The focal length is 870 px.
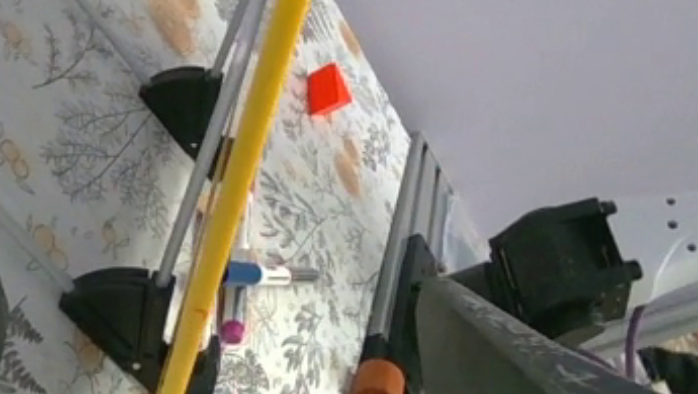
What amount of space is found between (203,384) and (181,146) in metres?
0.140

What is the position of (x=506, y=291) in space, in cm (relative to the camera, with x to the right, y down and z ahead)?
(10.5, 6.5, 62.1)

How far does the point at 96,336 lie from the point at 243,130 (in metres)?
0.179

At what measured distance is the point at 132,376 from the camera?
33.3cm

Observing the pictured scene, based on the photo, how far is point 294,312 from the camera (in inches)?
19.38

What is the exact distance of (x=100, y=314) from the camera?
1.023 ft

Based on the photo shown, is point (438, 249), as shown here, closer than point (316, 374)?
No

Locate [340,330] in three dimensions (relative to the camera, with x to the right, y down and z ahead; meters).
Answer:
(-0.007, 0.082, 0.543)

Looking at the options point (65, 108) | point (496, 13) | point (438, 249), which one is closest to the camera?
point (65, 108)

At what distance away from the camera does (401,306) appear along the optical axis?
25.01 inches

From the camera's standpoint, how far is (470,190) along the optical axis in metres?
0.963

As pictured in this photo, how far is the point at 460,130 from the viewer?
0.936 metres

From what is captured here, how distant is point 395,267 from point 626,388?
582mm

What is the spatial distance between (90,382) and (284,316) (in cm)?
18.1

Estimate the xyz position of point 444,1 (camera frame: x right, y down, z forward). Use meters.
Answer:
(0.090, -0.193, 0.877)

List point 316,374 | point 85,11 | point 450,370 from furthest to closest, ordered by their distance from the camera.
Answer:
point 316,374
point 85,11
point 450,370

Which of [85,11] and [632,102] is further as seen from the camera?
[632,102]

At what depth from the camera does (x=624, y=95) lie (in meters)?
0.900

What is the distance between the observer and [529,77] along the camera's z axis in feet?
2.963

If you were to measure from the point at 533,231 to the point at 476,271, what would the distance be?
6.3 cm

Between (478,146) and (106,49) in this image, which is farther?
(478,146)

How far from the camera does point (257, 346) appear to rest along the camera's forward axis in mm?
437

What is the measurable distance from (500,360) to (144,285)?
21.9 centimetres
